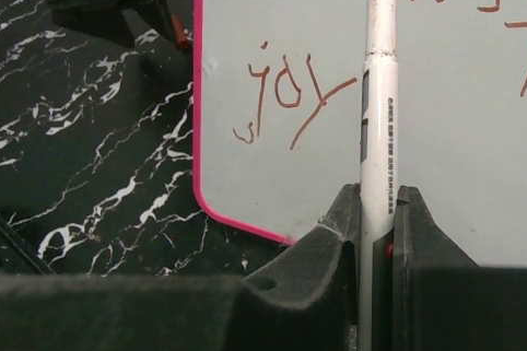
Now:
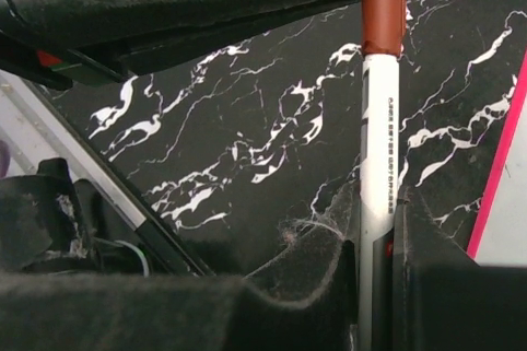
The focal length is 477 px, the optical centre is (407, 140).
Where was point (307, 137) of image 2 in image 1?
[104, 98]
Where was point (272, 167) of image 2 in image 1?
[68, 122]
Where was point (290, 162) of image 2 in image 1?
[84, 117]
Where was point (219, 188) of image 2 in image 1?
[14, 140]
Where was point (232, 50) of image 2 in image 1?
[49, 34]
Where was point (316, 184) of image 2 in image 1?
[104, 133]
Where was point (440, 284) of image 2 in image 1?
on the gripper
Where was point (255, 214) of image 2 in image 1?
[43, 159]
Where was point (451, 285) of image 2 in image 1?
on the gripper
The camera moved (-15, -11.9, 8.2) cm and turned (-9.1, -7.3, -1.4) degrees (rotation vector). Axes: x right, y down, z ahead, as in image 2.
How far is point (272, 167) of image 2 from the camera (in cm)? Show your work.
Same point in image 1: (68, 122)
Lens distortion: small
Corrected for the turn = (68, 122) rotated by (9.1, 7.3, 1.4) degrees = (148, 42)
Disparity in y = 42 - 167 = -125 px
Pixels from centre = 42 - 140 = -98 px
Depth = (focal length · move down - pixels from centre · move ahead) / disparity = (477 · (-11.9) - (-98) · 8.2) / (-125) = (-5676.3 - (-803.6)) / (-125) = -4872.7 / (-125) = 39.0 cm
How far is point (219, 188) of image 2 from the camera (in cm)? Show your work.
Same point in image 1: (14, 140)
Lens distortion: too large to triangulate
Depth ≈ 38.7 cm
